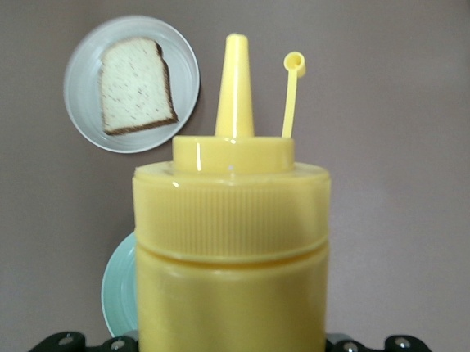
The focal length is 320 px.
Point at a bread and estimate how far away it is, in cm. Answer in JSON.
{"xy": [135, 89], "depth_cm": 45.3}
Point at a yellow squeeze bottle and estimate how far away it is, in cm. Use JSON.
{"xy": [232, 213], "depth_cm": 7.9}
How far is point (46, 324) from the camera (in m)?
0.456
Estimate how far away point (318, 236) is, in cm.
39.7
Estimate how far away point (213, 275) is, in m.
0.082
